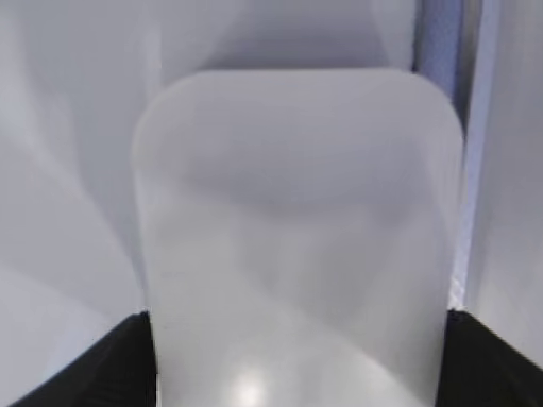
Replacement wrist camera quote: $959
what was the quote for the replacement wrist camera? The quote was $959.
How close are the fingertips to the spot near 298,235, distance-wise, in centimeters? 3.0
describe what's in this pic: A blurry close-up of a shiny white object with rounded corners, with dark gripper fingers at the bottom and pale surfaces and a bluish strip behind it.
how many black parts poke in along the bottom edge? Two
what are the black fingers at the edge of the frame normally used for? Gripping objects
